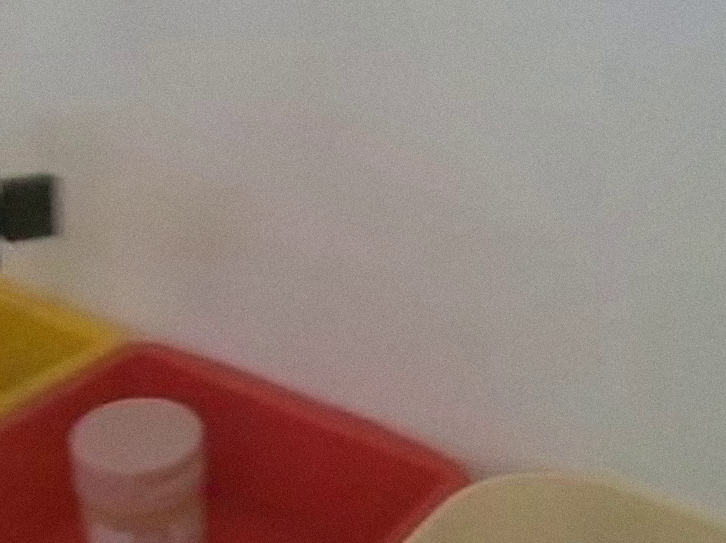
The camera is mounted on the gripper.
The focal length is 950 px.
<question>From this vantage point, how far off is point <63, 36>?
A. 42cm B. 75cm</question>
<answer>A.</answer>
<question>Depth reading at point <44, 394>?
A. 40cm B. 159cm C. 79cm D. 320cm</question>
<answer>A.</answer>
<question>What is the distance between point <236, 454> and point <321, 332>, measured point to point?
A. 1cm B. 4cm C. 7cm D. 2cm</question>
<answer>C.</answer>
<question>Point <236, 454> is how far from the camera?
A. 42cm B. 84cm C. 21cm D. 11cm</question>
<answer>A.</answer>
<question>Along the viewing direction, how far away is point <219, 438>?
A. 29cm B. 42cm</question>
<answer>B.</answer>
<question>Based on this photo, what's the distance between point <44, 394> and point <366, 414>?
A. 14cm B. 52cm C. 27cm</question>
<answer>A.</answer>
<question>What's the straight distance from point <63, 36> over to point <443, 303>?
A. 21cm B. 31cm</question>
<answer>A.</answer>
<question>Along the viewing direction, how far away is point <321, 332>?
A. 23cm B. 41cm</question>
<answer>B.</answer>
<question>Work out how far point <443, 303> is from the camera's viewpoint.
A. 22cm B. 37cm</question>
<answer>B.</answer>
